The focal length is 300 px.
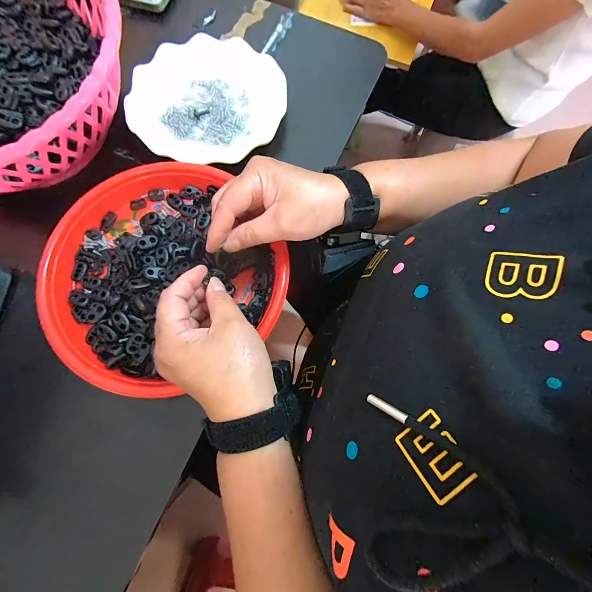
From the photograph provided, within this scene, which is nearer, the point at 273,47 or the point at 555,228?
the point at 555,228

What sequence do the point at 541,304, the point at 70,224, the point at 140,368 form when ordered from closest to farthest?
the point at 541,304 < the point at 140,368 < the point at 70,224

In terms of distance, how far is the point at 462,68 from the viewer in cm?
74.0

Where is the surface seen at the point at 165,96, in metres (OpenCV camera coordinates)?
(-0.161, -0.247, 0.367)

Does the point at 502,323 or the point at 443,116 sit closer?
the point at 502,323

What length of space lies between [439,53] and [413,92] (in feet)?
0.423

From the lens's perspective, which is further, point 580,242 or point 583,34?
point 583,34

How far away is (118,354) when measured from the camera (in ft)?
0.916

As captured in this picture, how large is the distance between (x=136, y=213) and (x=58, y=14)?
231 mm

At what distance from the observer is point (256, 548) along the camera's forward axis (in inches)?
7.39

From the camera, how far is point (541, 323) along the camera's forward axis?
6.14 inches

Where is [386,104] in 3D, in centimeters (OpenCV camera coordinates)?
(27.8, -58.7, 90.8)

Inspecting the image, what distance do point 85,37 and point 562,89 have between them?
3.121 feet

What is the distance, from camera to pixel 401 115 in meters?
0.935

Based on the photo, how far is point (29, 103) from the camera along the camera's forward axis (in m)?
0.290

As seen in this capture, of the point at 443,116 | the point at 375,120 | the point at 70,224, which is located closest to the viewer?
the point at 70,224

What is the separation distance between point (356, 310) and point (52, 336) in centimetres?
28.3

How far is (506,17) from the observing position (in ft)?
1.970

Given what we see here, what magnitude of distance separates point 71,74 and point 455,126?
96.8 cm

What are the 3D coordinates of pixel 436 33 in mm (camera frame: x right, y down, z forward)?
(322, -601, 680)

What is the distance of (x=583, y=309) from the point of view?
14.9 cm

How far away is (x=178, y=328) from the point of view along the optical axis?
212 mm

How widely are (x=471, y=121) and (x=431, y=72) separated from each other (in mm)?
198
